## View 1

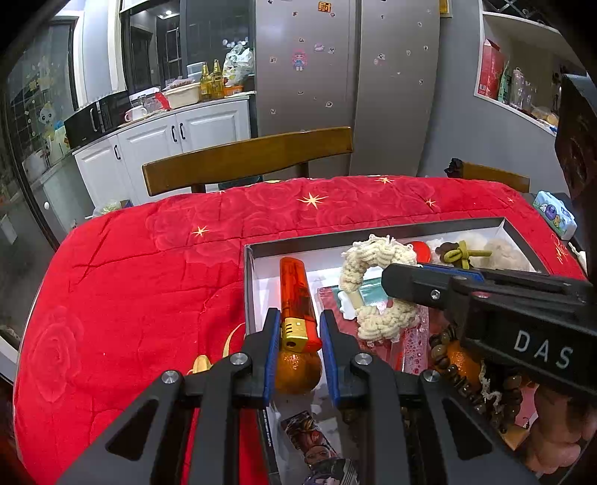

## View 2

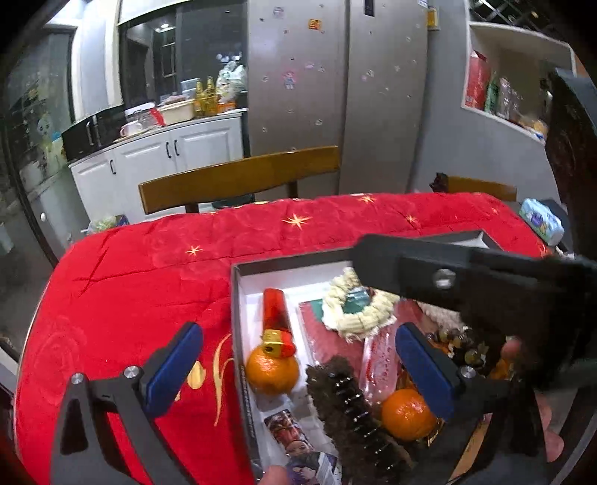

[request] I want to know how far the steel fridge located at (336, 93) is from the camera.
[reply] About 82.8 cm
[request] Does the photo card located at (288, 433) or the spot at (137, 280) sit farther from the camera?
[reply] The spot at (137, 280)
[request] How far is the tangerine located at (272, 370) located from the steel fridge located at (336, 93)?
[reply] About 107.9 cm
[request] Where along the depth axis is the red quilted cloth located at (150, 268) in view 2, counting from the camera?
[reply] About 22.7 cm
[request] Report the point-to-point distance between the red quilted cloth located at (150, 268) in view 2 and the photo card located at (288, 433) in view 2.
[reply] About 22.5 cm
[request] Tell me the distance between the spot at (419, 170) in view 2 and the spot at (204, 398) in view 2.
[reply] About 142.9 cm
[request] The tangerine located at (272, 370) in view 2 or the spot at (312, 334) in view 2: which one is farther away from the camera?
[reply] The spot at (312, 334) in view 2
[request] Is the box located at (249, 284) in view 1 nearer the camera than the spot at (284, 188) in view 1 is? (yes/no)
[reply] Yes
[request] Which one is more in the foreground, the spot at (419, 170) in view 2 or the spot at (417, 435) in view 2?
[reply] The spot at (417, 435) in view 2
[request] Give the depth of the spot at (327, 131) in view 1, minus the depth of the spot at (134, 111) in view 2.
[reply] -57.6 cm
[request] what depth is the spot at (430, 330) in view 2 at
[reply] About 14.0 cm
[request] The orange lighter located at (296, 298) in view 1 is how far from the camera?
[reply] About 13.2 cm
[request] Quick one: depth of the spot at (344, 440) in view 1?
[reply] About 9.7 cm
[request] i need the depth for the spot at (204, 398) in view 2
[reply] About 12.6 cm
